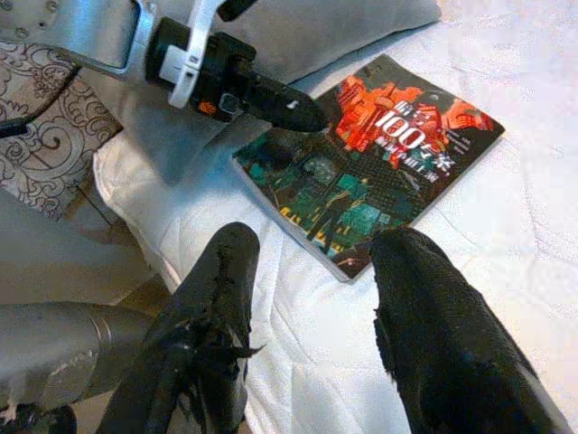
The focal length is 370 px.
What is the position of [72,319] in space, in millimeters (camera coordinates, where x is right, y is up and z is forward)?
(-210, -102, 356)

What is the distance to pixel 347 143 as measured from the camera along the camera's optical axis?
32.6cm

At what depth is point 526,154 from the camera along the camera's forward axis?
0.304 m

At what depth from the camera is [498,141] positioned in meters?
0.317

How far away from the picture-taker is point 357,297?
10.32 inches

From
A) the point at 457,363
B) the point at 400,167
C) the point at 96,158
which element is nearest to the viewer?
the point at 457,363

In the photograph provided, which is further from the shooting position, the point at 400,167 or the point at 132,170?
the point at 132,170

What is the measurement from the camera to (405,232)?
92mm

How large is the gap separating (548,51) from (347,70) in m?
0.205

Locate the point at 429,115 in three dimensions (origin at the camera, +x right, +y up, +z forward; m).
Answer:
(0.125, 0.088, 0.325)

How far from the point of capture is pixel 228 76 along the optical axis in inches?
9.87

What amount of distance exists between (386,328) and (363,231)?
0.189 m

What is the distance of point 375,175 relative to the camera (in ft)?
0.986

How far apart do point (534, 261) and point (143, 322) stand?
1.317 feet

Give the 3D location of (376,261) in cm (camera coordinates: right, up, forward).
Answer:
(2.4, -1.3, 10.0)

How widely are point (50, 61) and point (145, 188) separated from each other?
0.600 ft

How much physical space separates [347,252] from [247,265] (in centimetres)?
19.0

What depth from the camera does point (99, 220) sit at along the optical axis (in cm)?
53.1

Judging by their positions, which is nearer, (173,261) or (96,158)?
(173,261)

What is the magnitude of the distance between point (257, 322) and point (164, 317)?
22.9 cm

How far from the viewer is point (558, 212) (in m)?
0.269

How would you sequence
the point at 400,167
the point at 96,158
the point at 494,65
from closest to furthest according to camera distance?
the point at 400,167 → the point at 494,65 → the point at 96,158
